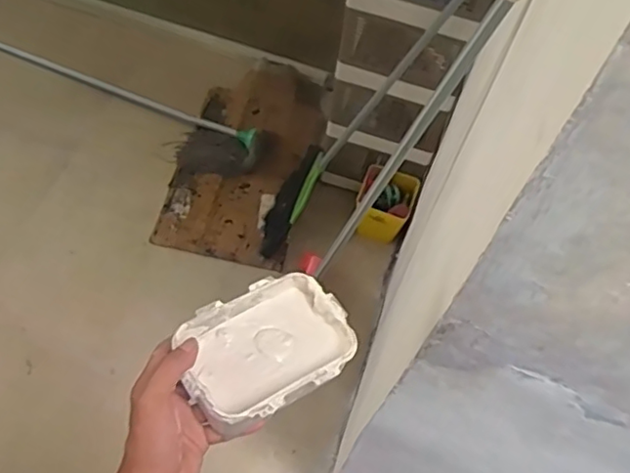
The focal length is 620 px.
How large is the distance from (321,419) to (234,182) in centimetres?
74.0

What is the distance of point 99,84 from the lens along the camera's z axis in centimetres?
220.5

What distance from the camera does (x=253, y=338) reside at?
0.540 m

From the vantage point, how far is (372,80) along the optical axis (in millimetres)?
1497

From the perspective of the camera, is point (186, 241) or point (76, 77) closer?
point (186, 241)

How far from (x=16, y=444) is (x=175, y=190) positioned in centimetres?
79.5

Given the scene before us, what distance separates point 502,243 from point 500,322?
126 mm

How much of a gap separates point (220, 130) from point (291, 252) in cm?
45.4

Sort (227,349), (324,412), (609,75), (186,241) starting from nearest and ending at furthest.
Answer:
(609,75)
(227,349)
(324,412)
(186,241)

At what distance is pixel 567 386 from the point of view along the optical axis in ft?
2.046

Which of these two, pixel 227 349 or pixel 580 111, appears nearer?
pixel 580 111

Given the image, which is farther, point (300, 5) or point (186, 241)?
point (300, 5)

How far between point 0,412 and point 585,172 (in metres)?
1.570

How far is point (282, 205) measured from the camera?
1.813 m

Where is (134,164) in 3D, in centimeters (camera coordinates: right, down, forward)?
(-55.4, -22.0, 191.6)

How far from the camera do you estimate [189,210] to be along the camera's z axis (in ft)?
5.976

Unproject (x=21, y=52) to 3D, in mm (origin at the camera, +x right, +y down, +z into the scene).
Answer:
(-1030, -645, 2189)

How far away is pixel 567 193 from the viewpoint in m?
0.398

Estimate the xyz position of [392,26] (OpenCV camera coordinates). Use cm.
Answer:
(17.5, -47.4, 141.4)

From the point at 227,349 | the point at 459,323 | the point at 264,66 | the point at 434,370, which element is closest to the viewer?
the point at 227,349

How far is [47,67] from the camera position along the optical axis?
7.190ft

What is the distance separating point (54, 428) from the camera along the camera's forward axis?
160.2 cm

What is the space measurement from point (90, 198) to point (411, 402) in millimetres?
1357
